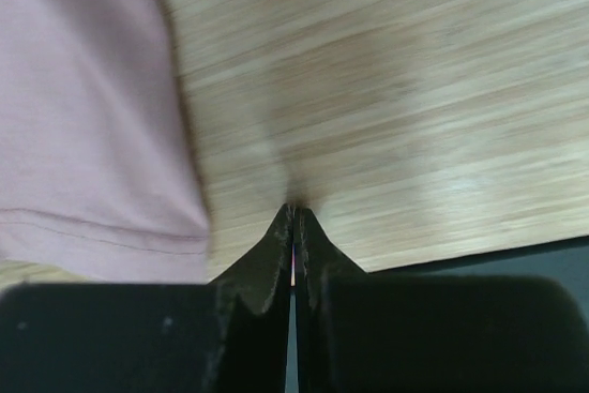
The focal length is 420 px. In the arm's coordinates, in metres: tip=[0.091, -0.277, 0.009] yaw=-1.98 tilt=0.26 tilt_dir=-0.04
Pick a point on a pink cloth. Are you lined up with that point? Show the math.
Pink cloth: pixel (79, 184)
Spot straight below the gripper: (295, 216)
Error right in the image ~ -0.080 m
Error up in the image ~ 0.007 m
Image right, in the arm's axes = (cos(yaw), sin(yaw)) = (cos(-1.98), sin(-1.98)) = (-0.398, -0.917)
Image up, in the arm's axes = (-sin(yaw), cos(yaw)) = (0.917, -0.398)
Move = error right * image right + error up * image up = -0.080 * (-0.398, -0.917) + 0.007 * (0.917, -0.398) = (0.038, 0.071) m
Goal = tip + move = (0.091, -0.277) + (0.038, 0.071) = (0.129, -0.206) m
Length of the move = sqrt(0.038**2 + 0.071**2) = 0.081 m
Lined up (within 0.02 m)? 0.081 >= 0.02, so no
